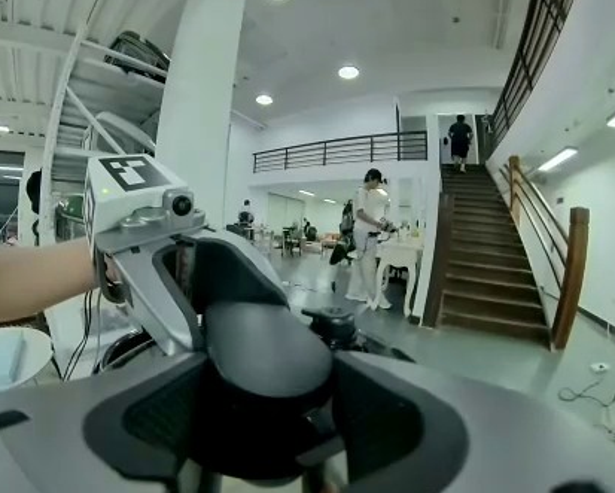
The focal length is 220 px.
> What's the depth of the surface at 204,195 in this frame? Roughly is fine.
~0.9 meters.
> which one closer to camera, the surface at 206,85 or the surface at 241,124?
The surface at 206,85.
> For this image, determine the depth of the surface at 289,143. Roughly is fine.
~7.1 meters.
